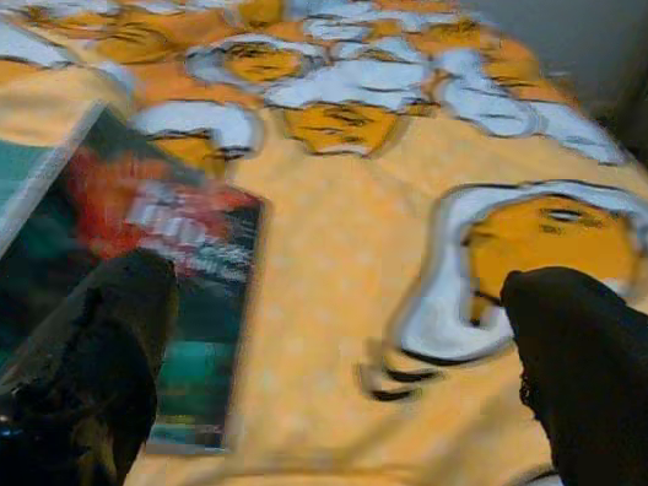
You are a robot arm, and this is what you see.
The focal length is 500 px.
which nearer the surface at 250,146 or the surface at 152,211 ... the surface at 152,211
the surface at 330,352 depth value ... 11.2 in
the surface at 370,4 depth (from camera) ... 36.1 in
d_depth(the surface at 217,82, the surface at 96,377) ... 19.9 in
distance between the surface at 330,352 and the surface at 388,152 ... 9.0 in
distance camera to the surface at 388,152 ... 17.9 in
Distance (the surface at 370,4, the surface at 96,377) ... 38.3 in
